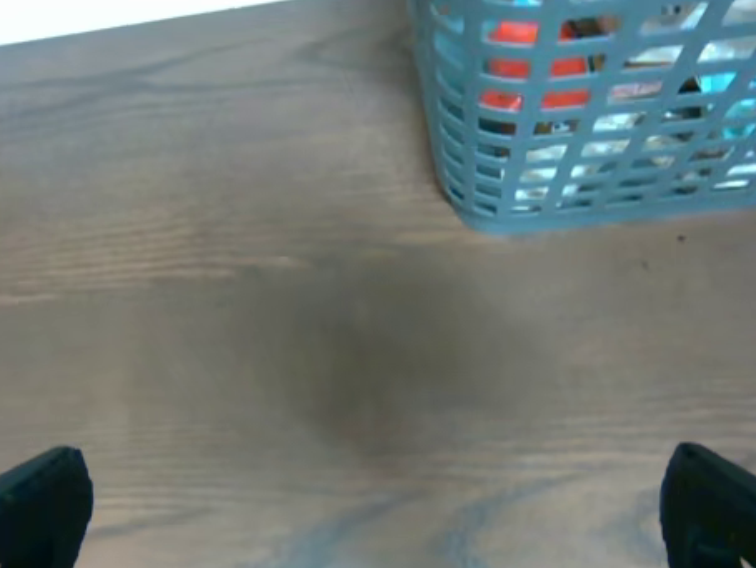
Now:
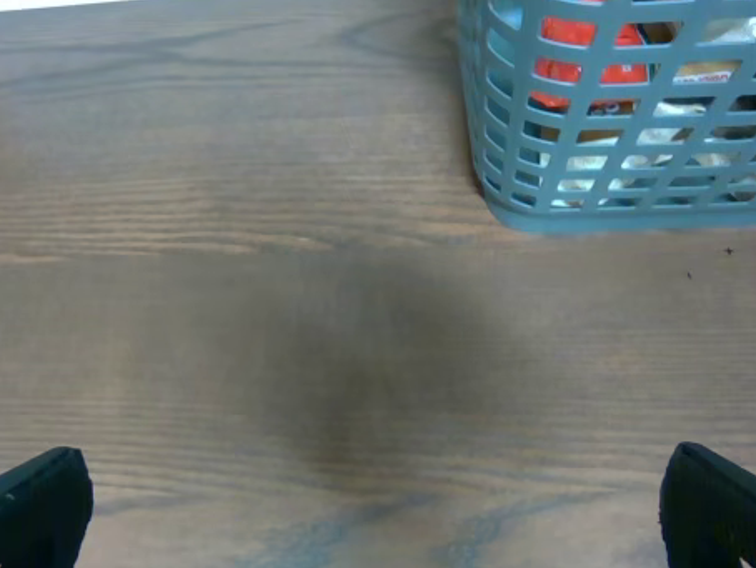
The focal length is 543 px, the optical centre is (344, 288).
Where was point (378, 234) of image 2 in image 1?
[355, 247]
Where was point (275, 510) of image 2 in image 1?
[279, 517]
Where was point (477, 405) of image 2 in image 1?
[457, 403]
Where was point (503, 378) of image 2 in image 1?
[480, 376]
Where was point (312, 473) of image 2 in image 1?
[310, 480]
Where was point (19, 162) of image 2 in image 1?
[4, 202]
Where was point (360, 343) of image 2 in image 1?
[345, 354]
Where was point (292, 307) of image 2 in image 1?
[279, 324]
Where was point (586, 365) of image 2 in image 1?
[556, 357]
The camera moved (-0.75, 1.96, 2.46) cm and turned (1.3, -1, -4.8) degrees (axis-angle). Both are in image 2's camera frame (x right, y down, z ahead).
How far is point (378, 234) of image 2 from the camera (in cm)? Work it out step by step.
In image 1: (355, 247)
Lens distortion: small
With the camera's turn undone = (355, 247) rotated by (-1.3, 1, 4.8) degrees = (367, 261)
Parallax in y = 261 - 234 = 27 px
Pixels from centre = 261 - 288 = -27 px
Depth = (focal length × move down - pixels from centre × move ahead) / parallax = (543 × 1.96 - (-27) × 2.46) / 27 = (1064.28 - (-66.42)) / 27 = 1130.7 / 27 = 41.9 cm
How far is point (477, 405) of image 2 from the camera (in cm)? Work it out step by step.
In image 1: (457, 403)
Lens distortion: small
With the camera's turn undone = (457, 403) rotated by (-1.3, 1, 4.8) degrees = (457, 426)
Parallax in y = 426 - 405 = 21 px
Pixels from centre = 426 - 288 = 138 px
Depth = (focal length × move down - pixels from centre × move ahead) / parallax = (543 × 1.96 - 138 × 2.46) / 21 = (1064.28 - 339.48) / 21 = 724.8 / 21 = 34.5 cm
